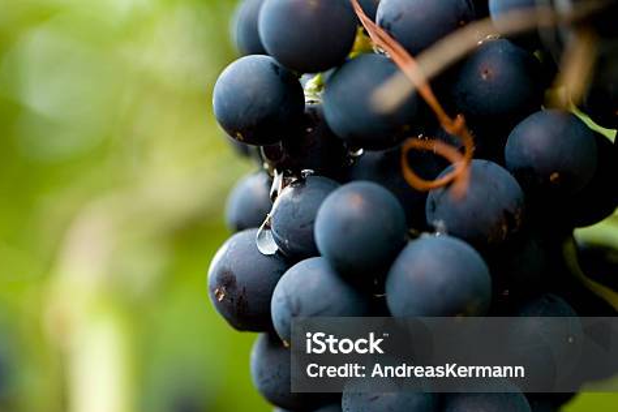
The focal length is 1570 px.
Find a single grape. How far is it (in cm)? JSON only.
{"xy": [438, 279], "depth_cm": 23.2}
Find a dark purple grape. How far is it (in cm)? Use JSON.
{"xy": [257, 101], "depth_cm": 25.1}
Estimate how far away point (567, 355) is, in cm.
25.9
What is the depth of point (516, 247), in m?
0.254
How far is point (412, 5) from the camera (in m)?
0.247
